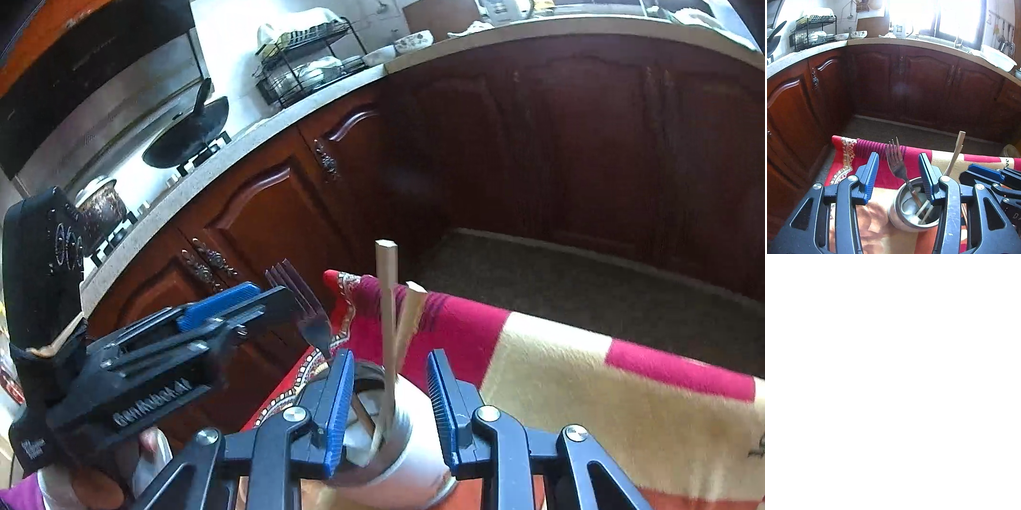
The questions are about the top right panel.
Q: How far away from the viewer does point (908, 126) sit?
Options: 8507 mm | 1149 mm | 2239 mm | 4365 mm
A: 1149 mm
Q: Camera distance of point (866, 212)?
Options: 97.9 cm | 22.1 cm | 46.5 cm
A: 22.1 cm
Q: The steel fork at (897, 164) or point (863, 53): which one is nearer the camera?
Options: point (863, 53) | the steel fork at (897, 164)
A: the steel fork at (897, 164)
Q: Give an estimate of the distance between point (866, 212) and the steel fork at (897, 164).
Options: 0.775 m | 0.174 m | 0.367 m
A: 0.174 m
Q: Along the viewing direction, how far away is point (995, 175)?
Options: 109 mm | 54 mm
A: 109 mm
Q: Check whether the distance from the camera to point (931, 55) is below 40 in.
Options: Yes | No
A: Yes
